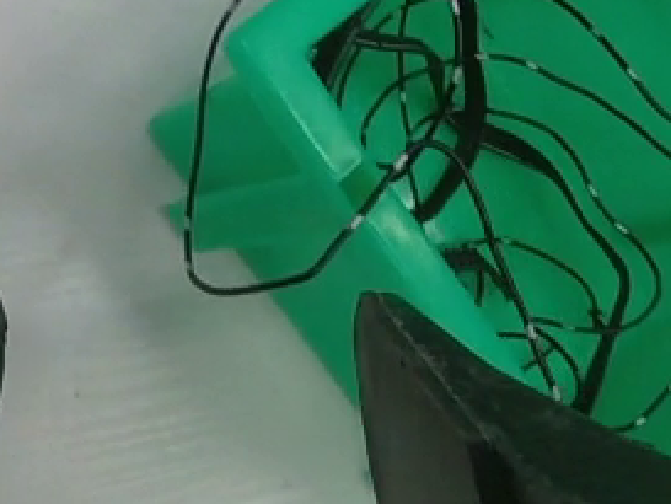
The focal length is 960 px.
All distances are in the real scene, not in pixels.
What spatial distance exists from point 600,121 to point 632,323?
61 millimetres

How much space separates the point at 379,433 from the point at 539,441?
0.044 m

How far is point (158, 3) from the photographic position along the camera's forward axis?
23.4 cm

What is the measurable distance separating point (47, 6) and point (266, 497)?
0.434ft

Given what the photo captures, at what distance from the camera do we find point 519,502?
7.5 cm

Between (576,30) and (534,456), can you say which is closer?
(534,456)

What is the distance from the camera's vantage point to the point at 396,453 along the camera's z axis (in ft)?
0.388

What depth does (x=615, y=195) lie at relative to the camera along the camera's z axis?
28.2 centimetres

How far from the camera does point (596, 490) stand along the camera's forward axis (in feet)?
0.253

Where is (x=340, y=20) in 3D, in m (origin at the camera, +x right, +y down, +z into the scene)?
(0.001, -0.040, 0.166)

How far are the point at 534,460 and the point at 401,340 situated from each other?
3.8 centimetres

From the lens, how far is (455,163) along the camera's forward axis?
268 millimetres

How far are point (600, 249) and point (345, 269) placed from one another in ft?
0.410

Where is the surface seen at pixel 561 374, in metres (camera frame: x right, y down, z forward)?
(0.064, 0.035, 0.287)

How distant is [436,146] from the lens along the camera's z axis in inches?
10.39

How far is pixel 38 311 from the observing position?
21.6cm

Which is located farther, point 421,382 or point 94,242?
point 94,242

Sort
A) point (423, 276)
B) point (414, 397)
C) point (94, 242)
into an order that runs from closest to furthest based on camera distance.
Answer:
point (414, 397)
point (423, 276)
point (94, 242)

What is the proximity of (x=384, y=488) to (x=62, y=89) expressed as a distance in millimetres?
135

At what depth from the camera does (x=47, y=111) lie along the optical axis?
21.8 cm

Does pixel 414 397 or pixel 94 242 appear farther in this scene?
pixel 94 242

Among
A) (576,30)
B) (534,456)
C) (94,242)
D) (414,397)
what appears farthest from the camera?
(576,30)

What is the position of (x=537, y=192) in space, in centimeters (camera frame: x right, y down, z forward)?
(5.7, -1.7, 28.6)
